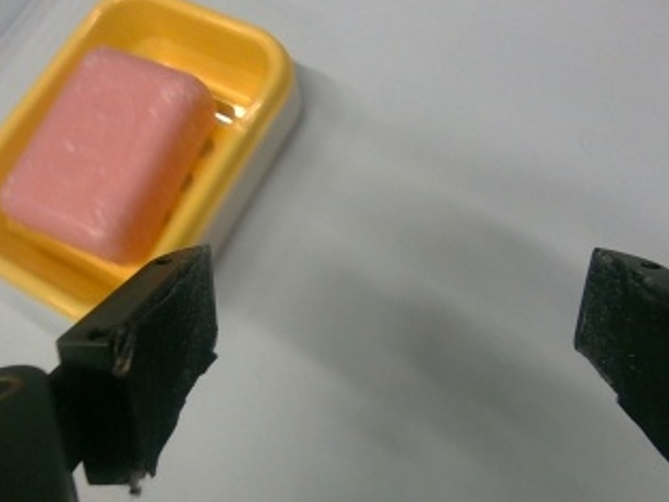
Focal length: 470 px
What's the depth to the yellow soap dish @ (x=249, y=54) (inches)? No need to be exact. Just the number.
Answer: 7
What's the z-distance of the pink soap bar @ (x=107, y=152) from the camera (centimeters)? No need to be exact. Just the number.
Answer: 17
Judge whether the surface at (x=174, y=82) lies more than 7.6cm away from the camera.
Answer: Yes
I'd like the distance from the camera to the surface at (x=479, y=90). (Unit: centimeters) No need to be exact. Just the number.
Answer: 21
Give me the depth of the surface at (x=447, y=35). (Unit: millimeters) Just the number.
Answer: 217
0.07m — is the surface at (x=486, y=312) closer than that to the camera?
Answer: No
